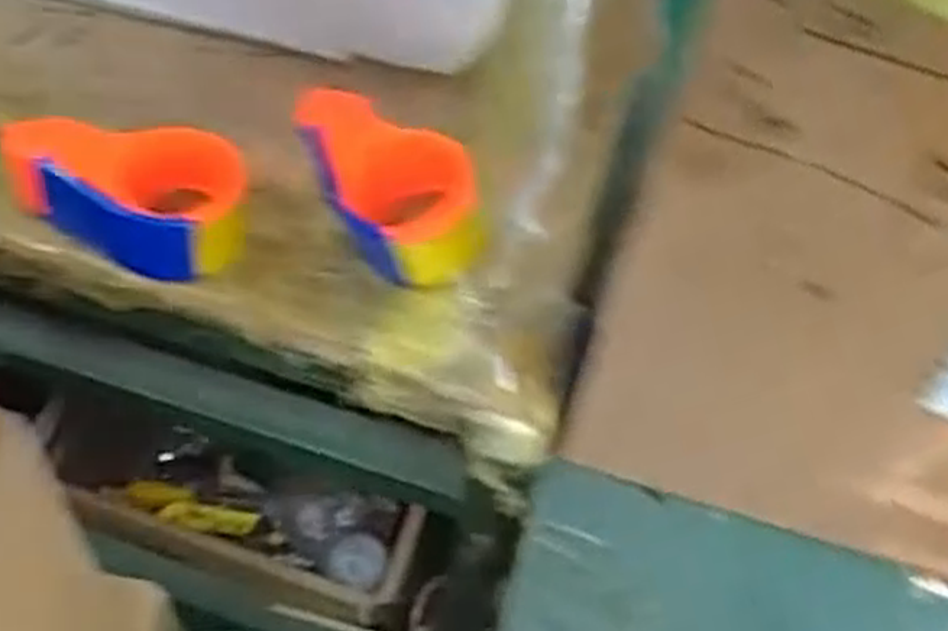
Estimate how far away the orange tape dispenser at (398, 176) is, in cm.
71.0
